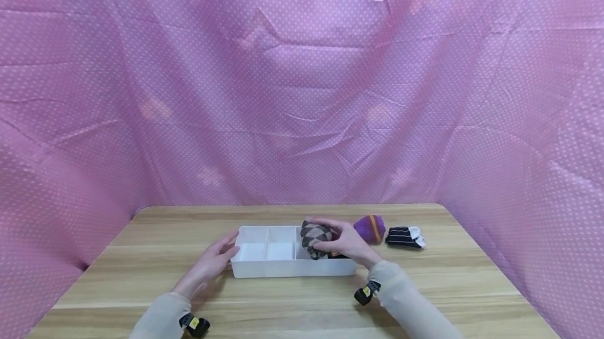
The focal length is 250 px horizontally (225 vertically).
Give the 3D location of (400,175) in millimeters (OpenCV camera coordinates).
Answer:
(322, 20, 789)

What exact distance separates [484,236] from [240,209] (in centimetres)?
77.2

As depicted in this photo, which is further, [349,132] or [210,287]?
[349,132]

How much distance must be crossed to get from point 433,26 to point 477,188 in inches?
21.06

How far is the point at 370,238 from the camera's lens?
66.1cm

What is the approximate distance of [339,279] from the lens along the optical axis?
583mm

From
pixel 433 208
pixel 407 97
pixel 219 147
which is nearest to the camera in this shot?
pixel 407 97

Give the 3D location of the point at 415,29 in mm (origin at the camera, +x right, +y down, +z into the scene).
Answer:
(272, -373, 577)

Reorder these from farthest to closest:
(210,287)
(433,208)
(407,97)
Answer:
(433,208) > (407,97) > (210,287)

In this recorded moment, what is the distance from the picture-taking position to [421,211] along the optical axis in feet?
2.654

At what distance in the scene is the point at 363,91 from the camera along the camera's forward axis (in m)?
0.657

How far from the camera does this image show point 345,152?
737mm

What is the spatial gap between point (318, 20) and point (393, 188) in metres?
0.587

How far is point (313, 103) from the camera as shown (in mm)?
638

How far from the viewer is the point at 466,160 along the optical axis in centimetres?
74.9

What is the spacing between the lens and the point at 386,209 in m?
0.830

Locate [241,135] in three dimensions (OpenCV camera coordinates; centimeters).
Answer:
(-17.4, -10.9, 71.3)

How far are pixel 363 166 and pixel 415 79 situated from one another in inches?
11.93

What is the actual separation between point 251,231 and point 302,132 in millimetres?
326

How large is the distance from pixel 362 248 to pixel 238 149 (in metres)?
0.461

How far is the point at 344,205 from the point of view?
84.3cm

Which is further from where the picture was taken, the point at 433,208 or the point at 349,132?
the point at 433,208

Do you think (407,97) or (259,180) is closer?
(407,97)
